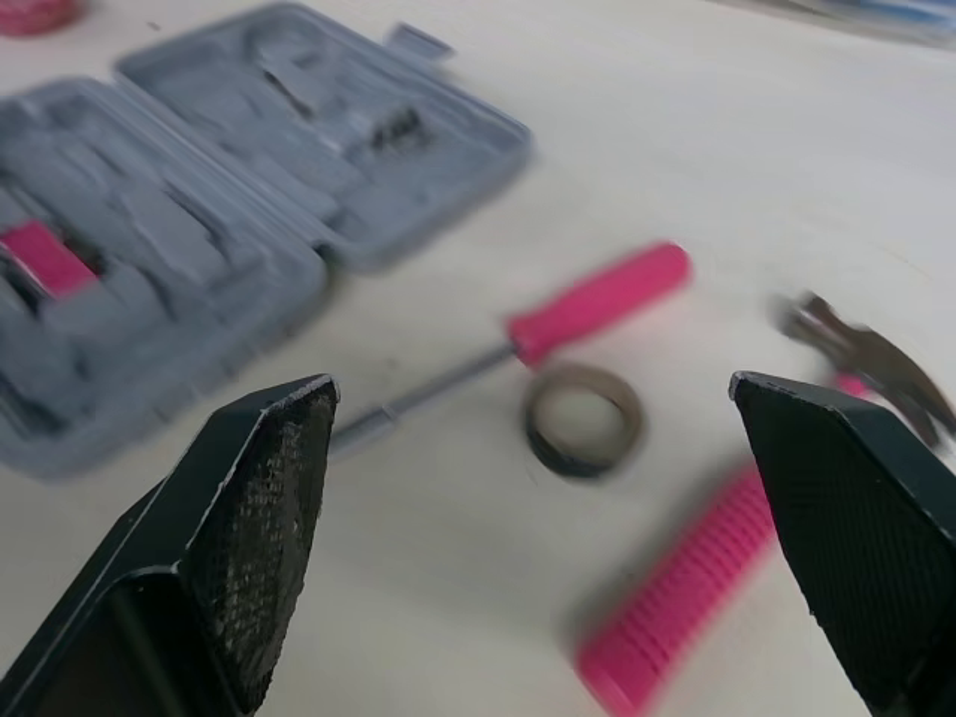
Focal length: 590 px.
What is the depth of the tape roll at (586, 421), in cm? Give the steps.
Real span ≈ 4.3 cm
Opposite edges: (525, 421), (644, 421)
Span in pixels = 644 - 525 = 119 px
Depth = focal length · real span / span in pixels = 590 · 4.3 / 119 = 21.3 cm
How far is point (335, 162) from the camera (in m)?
0.282
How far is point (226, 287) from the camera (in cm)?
21.8
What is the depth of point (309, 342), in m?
0.221
